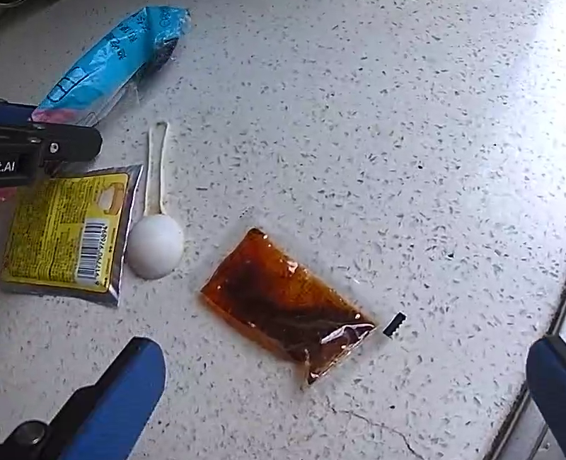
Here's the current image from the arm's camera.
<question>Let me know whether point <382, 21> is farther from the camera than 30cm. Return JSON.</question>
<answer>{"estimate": false}</answer>
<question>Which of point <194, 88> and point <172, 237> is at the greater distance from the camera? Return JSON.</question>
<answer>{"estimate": "point <194, 88>"}</answer>
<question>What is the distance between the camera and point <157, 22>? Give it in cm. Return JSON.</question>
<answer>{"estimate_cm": 21.2}</answer>
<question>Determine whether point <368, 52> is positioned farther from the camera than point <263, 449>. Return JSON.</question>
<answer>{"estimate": true}</answer>
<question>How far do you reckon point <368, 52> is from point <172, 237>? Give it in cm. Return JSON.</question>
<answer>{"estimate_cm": 13.8}</answer>
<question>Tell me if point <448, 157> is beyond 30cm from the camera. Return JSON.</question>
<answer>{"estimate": false}</answer>
